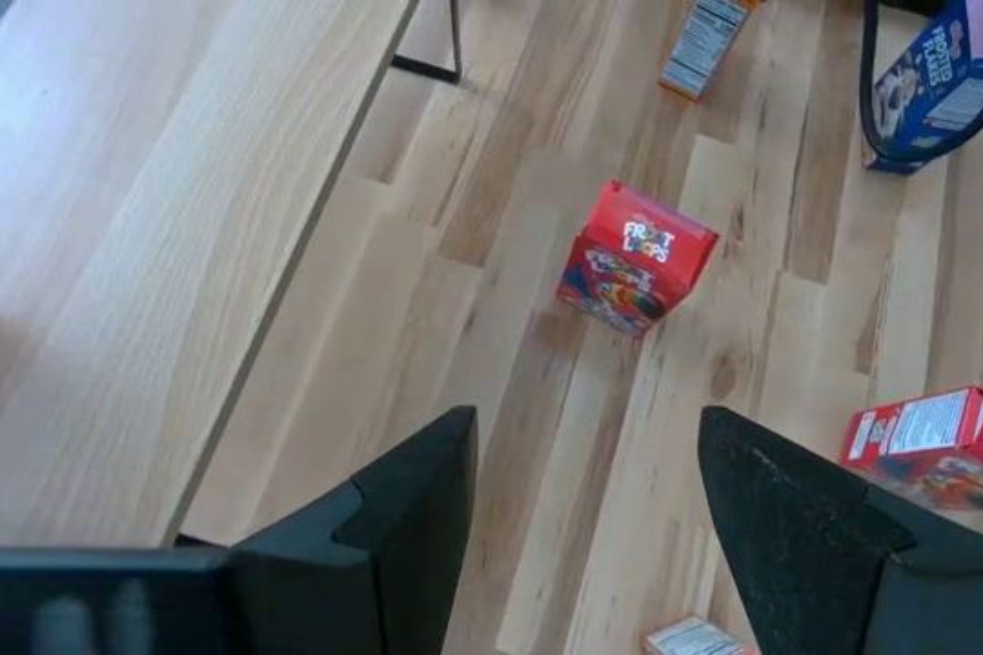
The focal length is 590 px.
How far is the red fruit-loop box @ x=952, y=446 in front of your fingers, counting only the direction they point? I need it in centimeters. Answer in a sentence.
Only counting the approach direction, the red fruit-loop box @ x=952, y=446 is forward of the fingertip plane by 18.8 cm.

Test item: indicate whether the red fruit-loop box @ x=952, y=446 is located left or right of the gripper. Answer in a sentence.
For alignment with the red fruit-loop box @ x=952, y=446, the direction of travel is right.

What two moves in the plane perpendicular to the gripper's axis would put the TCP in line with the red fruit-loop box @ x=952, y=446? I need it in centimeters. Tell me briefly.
You'd move 21.7 cm to the right and 11.5 cm down.

